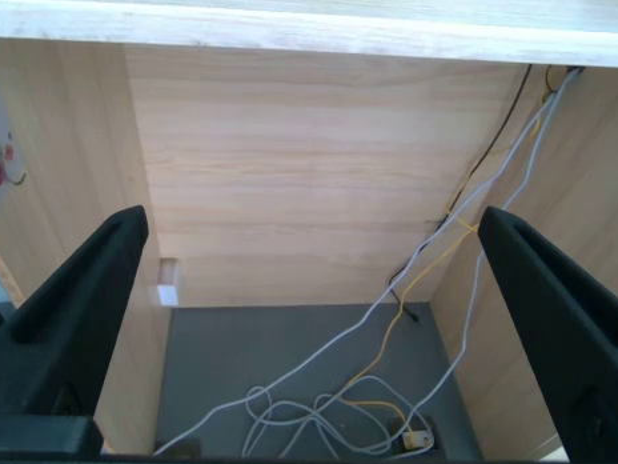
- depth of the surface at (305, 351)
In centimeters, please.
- Approx. 115.3 centimetres.
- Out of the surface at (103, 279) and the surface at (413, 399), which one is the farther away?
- The surface at (413, 399).
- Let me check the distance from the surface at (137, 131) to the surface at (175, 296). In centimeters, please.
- Approx. 41.0 centimetres.
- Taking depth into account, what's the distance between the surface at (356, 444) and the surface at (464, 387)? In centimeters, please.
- Approx. 31.3 centimetres.
